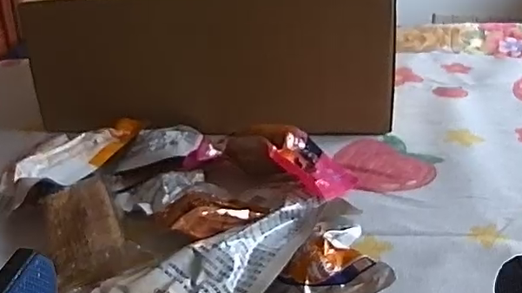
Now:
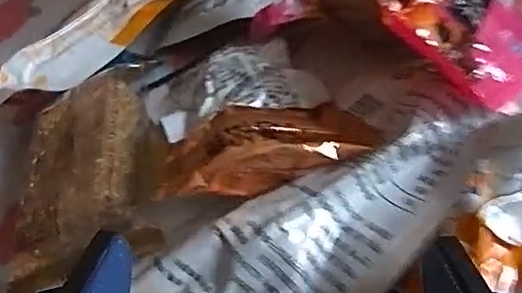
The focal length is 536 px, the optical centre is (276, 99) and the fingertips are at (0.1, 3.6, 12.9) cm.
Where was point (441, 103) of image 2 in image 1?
[298, 196]
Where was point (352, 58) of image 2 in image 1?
[243, 180]
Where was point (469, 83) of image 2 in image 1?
[314, 186]
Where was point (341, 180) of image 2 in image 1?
[251, 228]
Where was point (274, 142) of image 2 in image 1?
[216, 209]
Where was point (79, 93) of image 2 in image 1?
[77, 188]
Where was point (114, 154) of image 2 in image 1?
[115, 218]
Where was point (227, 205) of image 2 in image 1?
[191, 240]
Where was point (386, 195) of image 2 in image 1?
[273, 234]
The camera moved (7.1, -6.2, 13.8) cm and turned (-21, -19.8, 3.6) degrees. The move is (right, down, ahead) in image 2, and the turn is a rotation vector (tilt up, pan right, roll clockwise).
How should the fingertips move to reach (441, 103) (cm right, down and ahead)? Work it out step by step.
Same point in image 1: (298, 196)
Lens distortion: small
Without the rotation = (298, 196) rotated by (21, 19.8, -3.6) degrees = (497, -13)
Parallax in y = -13 - 103 = -116 px
Pixels from centre = -13 - 99 = -112 px
Depth = (focal length · move down - pixels from centre · move ahead) / parallax = (536 · (-6.2) - (-112) · 13.8) / (-116) = (-3323.2 - (-1545.6)) / (-116) = -1777.6 / (-116) = 15.3 cm
Right of the camera ≈ 4.9 cm
Down from the camera ≈ 0.1 cm
Offset = (right, down, depth) - fingertips = (4.9, 0.1, 15.3) - (0.1, 3.6, 12.9) = (4.8, -3.5, 2.4) cm
Between the fingers? no
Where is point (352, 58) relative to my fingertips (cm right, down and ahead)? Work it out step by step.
Same point in image 1: (243, 180)
Lens distortion: small
Without the rotation = (243, 180) rotated by (21, 19.8, -3.6) degrees = (434, -26)
Parallax in y = -26 - 58 = -84 px
Pixels from centre = -26 - 99 = -125 px
Depth = (focal length · move down - pixels from centre · move ahead) / parallax = (536 · (-6.2) - (-125) · 13.8) / (-84) = (-3323.2 - (-1725)) / (-84) = -1598.2 / (-84) = 19.0 cm
Right of the camera = (x - centre x) · depth / focal length = (352 - 276) · 19.0 / 536 = 2.7 cm
Down from the camera = (y - centre y) · depth / focal length = (58 - 99) · 19.0 / 536 = -1.5 cm
Offset = (right, down, depth) - fingertips = (2.7, -1.5, 19.0) - (0.1, 3.6, 12.9) = (2.6, -5.1, 6.1) cm
Between the fingers? no
